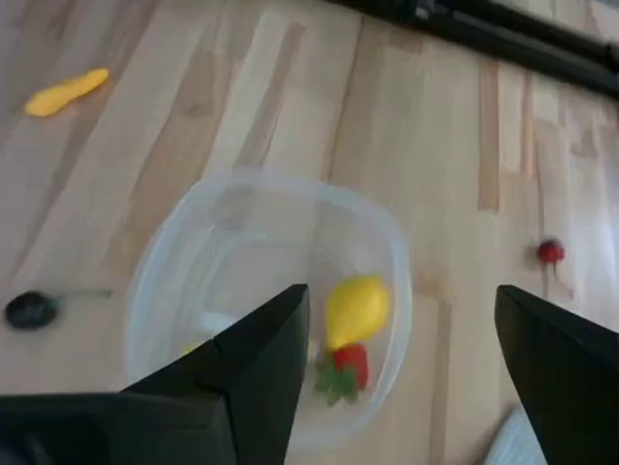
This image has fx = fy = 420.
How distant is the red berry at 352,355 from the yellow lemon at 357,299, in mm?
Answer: about 40 millimetres
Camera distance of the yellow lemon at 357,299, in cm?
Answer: about 28.9 centimetres
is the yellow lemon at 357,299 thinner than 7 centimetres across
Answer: yes
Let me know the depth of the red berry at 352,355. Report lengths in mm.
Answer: about 291 millimetres
